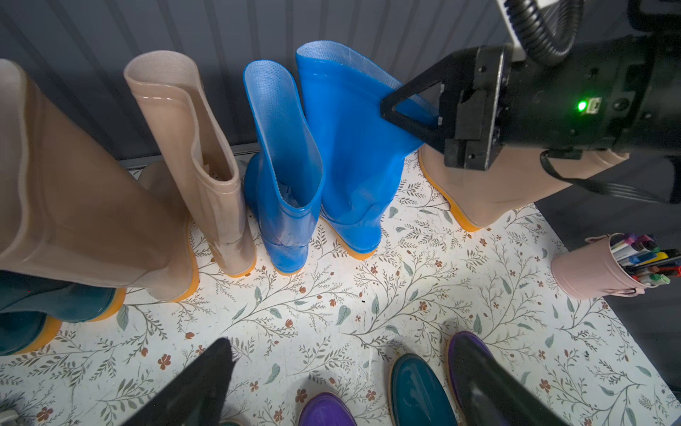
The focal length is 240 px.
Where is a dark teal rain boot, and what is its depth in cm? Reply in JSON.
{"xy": [419, 403], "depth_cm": 32.7}
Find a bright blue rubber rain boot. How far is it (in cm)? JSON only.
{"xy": [365, 147], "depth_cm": 26.0}
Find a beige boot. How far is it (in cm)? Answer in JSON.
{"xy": [161, 74], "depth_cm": 21.4}
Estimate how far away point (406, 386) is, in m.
0.337
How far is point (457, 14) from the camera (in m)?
0.466
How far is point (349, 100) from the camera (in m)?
0.241
